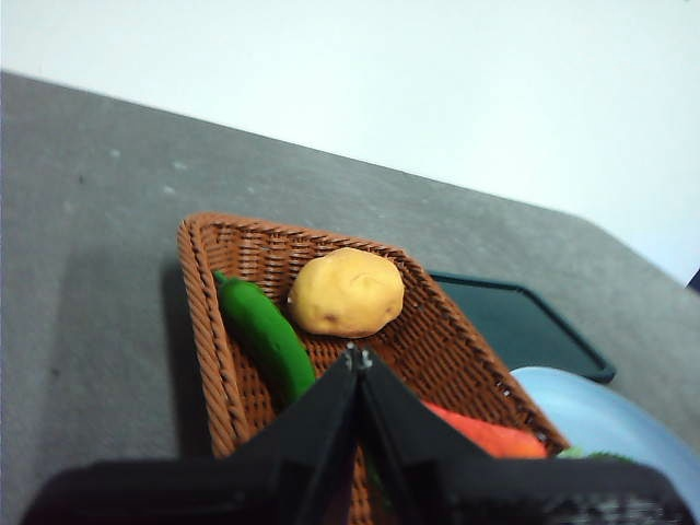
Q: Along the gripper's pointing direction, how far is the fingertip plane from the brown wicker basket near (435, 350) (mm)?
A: approximately 207mm
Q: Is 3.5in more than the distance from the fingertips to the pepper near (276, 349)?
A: no
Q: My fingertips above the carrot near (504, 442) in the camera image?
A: yes
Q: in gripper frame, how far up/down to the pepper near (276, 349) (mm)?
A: 79mm down
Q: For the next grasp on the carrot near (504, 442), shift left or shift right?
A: right
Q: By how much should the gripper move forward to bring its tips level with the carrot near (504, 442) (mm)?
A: approximately 101mm
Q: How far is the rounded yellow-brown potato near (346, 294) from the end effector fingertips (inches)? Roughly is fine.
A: approximately 8in
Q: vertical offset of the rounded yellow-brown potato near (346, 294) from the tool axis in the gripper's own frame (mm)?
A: 64mm down
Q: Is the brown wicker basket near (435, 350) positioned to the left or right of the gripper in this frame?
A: right
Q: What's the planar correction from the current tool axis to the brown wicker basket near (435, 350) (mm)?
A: 55mm right, 113mm down
